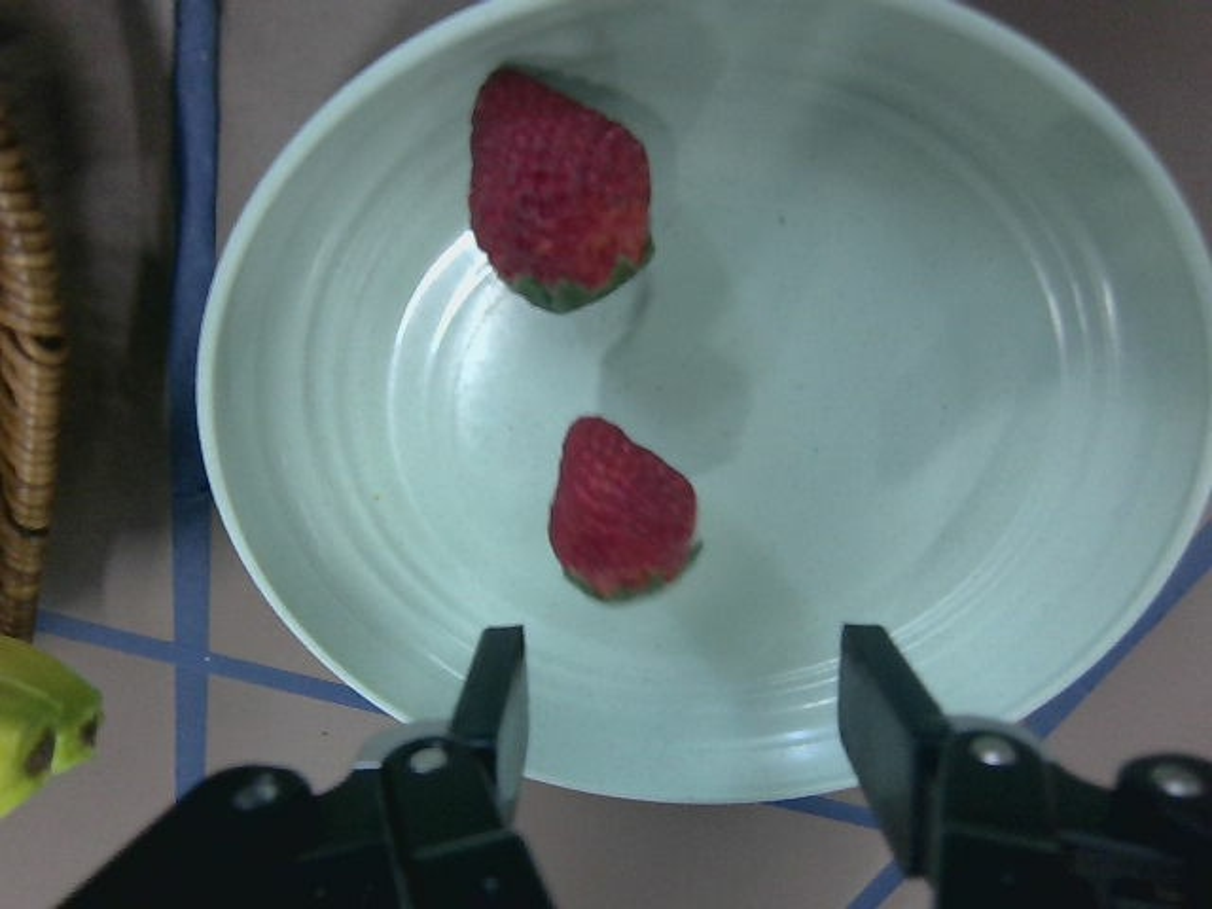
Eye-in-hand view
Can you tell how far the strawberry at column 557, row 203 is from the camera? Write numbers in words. Five inches.
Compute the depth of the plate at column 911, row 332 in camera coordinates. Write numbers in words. Seven inches.
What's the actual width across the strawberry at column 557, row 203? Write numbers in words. One inch.
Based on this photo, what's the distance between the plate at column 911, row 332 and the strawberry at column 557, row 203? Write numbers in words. Three inches.
